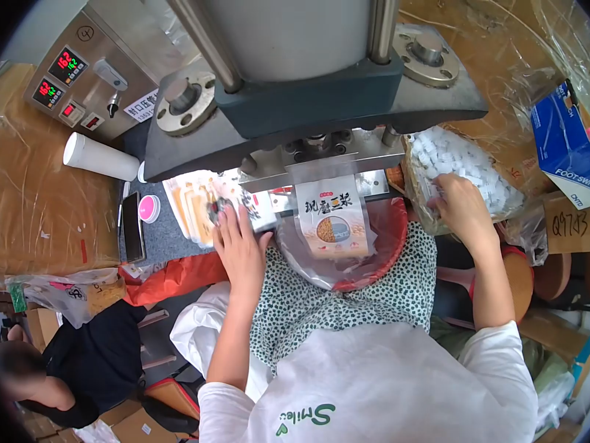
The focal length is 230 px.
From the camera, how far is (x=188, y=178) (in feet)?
1.314

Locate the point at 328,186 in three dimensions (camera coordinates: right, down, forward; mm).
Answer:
(49, -52, 329)

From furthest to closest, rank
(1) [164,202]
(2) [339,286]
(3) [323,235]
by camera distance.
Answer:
(2) [339,286], (1) [164,202], (3) [323,235]

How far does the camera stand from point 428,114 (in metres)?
0.110

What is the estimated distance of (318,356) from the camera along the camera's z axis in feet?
0.861

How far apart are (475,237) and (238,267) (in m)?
0.337

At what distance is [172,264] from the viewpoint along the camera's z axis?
60.3 centimetres

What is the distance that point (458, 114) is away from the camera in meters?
0.106

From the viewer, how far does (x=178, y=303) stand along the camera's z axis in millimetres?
1049

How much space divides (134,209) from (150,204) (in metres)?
0.074

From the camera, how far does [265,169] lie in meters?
0.255

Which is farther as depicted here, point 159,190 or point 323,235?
point 159,190

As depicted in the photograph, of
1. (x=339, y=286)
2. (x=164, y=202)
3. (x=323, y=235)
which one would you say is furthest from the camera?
(x=339, y=286)

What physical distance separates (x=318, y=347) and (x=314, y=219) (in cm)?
18.4

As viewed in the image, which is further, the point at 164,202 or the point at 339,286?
the point at 339,286

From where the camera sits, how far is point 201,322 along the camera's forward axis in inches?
22.22

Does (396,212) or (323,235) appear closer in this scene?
(323,235)

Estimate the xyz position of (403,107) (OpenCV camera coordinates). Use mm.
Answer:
(62, -66, 108)

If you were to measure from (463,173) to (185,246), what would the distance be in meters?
0.511

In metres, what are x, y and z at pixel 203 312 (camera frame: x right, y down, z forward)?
(-0.262, 0.258, 0.572)

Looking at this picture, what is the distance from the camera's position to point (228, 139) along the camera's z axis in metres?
0.122

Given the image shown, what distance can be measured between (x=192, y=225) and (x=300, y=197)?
0.212m

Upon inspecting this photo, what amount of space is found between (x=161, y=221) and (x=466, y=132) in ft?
1.848
